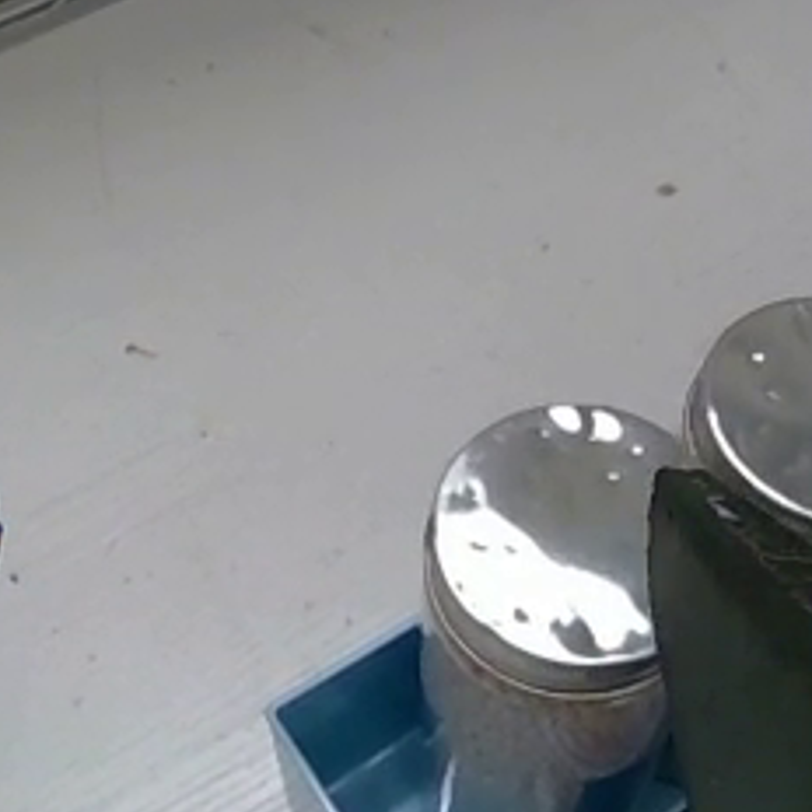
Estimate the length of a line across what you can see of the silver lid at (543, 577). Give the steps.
Physical span ≈ 5.6 cm
Opposite edges: (531, 689), (564, 407)
Span in pixels = sqrt((564 - 531)^2 + (689 - 407)^2) = 284 px
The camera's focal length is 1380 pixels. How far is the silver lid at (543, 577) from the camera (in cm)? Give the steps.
Distance from the camera = focal length * physical span / span in pixels = 1380 * 5.6 / 284 = 27.2 cm
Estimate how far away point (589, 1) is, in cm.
58.3
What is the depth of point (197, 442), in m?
0.46
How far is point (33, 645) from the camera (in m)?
0.41
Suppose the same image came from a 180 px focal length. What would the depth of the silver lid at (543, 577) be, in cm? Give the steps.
Distance from the camera = focal length * physical span / span in pixels = 180 * 5.6 / 284 = 3.5 cm
